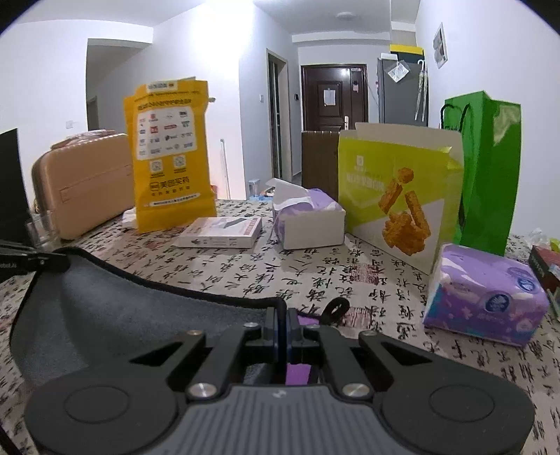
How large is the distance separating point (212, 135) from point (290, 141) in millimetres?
1664

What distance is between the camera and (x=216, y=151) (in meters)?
2.808

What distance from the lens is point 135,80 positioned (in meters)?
2.624

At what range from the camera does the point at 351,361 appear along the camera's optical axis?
2.71 inches

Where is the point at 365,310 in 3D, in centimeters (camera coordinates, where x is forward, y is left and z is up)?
(27.4, -9.3, -6.4)

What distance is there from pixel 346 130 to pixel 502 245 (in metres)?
0.328

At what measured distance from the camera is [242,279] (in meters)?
0.343

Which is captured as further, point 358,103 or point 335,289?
point 358,103

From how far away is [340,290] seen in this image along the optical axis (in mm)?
310

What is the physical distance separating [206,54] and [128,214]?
9.092ft

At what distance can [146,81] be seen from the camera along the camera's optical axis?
258.8 cm

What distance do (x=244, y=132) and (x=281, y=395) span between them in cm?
301.5

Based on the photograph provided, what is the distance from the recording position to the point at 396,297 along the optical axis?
0.290 meters

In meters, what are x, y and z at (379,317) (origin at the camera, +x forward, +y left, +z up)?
(0.263, -0.106, -0.070)

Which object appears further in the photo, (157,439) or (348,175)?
(348,175)

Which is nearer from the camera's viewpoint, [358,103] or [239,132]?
[239,132]

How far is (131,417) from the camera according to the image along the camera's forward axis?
4.1 cm

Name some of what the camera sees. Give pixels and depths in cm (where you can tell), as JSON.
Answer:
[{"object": "green bag", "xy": [487, 172], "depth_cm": 27.7}, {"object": "grey underside", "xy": [115, 322]}, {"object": "lime carton", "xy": [396, 196], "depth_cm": 33.9}, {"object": "purple tissue pack", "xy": [487, 298], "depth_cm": 18.7}]
